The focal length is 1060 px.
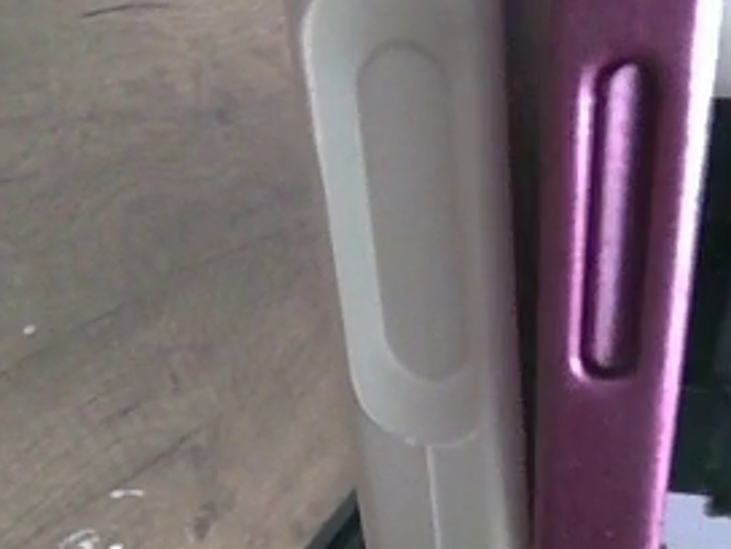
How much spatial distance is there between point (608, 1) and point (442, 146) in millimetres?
13

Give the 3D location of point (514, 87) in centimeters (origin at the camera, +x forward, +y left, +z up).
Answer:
(6.5, -0.9, 1.1)

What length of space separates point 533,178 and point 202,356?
409mm

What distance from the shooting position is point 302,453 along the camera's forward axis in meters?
0.510

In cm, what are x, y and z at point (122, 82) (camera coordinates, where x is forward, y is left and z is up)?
(48.0, 10.3, 8.1)

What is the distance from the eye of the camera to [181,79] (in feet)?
1.712

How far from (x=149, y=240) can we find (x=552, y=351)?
40.8cm

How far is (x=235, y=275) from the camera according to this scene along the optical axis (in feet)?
1.663

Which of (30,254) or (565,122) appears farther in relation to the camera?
(30,254)

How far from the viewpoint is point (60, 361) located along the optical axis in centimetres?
39.3

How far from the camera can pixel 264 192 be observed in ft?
1.826

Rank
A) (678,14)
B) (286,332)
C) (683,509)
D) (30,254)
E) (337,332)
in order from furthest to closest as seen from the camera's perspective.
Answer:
1. (337,332)
2. (286,332)
3. (683,509)
4. (30,254)
5. (678,14)

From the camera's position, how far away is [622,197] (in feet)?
0.202

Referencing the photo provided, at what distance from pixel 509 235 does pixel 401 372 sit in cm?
1.1

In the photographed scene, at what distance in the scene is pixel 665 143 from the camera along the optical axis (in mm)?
60

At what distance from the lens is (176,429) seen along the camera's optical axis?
1.426 ft

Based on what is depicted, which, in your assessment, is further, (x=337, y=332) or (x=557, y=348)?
(x=337, y=332)

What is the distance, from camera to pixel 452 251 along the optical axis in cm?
6.5

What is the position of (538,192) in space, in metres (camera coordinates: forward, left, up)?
(0.066, -0.011, 0.005)

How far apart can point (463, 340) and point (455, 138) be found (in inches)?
0.50

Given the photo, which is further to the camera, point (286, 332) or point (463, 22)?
point (286, 332)

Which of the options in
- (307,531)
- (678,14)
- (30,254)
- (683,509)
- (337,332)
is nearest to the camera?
(678,14)
